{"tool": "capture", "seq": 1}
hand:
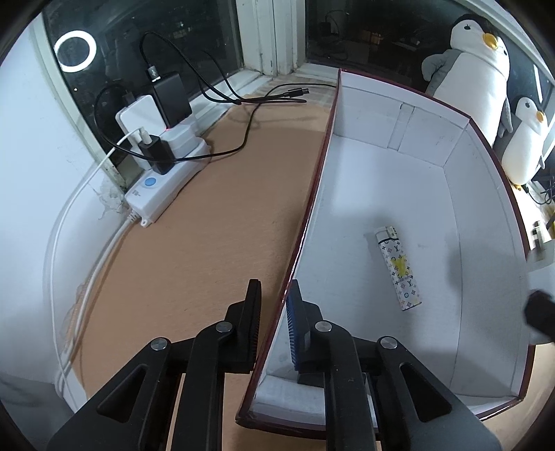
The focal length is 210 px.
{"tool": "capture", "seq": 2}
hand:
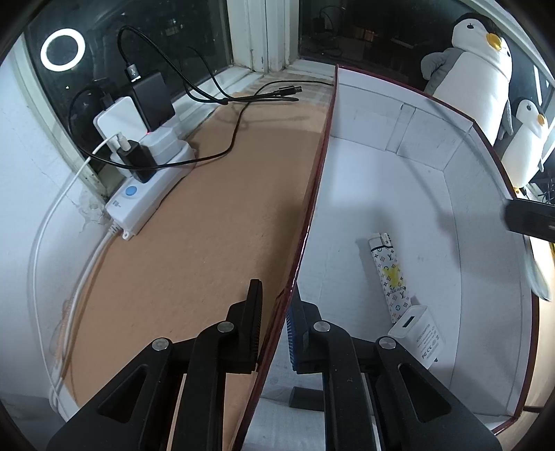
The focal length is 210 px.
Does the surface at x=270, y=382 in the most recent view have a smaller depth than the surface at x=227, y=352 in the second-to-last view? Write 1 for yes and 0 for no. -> 0
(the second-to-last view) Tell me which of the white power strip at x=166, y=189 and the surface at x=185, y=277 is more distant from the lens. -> the white power strip at x=166, y=189
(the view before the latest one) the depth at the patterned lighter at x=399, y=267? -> 6.5 inches
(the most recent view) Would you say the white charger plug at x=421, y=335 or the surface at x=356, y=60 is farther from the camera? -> the surface at x=356, y=60
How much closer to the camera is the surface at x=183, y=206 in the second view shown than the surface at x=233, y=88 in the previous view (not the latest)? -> 5.4 inches
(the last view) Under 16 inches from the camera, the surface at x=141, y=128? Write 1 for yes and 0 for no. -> 1
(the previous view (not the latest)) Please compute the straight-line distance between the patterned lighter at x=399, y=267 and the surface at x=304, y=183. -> 5.3 inches
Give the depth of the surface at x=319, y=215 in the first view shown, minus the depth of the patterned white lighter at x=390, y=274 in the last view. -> 1.9 inches
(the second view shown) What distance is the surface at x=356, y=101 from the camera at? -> 7.8 inches
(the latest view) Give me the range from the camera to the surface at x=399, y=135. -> 8.5 inches
